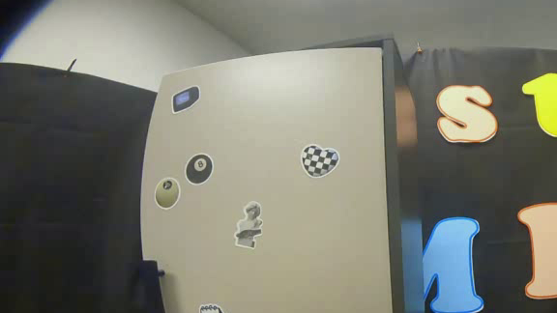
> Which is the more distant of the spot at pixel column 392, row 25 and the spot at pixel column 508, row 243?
The spot at pixel column 392, row 25 is farther.
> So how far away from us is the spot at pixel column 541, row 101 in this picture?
It's about 70.8 cm away.
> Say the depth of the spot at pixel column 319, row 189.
Roughly 38.5 cm.
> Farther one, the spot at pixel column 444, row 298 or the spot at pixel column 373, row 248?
It's the spot at pixel column 444, row 298.
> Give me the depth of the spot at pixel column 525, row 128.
Estimated at 70.1 cm.
